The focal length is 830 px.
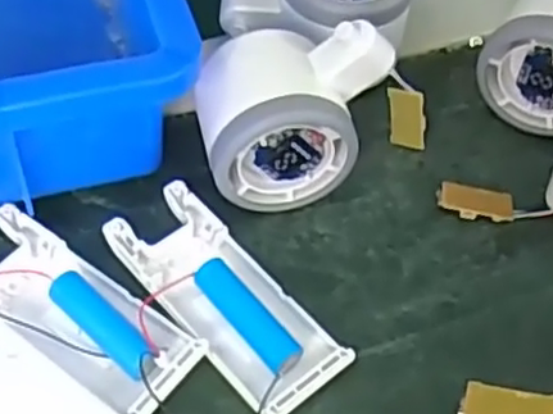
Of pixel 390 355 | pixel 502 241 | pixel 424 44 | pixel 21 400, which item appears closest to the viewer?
pixel 21 400

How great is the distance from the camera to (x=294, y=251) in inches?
13.40

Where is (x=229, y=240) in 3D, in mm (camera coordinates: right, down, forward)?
(-19, 14, 336)

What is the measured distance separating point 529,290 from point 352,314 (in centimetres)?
7.3

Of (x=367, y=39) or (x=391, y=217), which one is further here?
(x=391, y=217)

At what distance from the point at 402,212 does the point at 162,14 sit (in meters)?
0.129

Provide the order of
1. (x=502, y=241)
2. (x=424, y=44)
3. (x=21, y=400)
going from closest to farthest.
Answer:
1. (x=21, y=400)
2. (x=502, y=241)
3. (x=424, y=44)

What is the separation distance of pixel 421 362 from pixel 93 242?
0.138m

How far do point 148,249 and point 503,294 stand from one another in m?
0.143

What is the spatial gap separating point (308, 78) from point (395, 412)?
13.1cm

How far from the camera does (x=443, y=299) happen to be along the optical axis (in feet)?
1.076

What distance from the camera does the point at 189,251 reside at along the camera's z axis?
1.098ft

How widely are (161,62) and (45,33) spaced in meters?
0.125

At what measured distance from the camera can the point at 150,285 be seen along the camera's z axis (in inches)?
12.59

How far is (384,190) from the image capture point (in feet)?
1.187

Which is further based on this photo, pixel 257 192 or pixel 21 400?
pixel 257 192

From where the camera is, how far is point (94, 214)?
348 millimetres

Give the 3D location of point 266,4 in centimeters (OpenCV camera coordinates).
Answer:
(-0.5, -9.2, 37.7)

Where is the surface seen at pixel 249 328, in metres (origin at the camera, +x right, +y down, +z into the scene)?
(-0.010, 0.045, 0.308)

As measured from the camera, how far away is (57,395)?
28.5 centimetres

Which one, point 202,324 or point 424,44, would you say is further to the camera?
point 424,44

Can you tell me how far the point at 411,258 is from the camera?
341mm

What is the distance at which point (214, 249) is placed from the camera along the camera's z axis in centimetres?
33.6
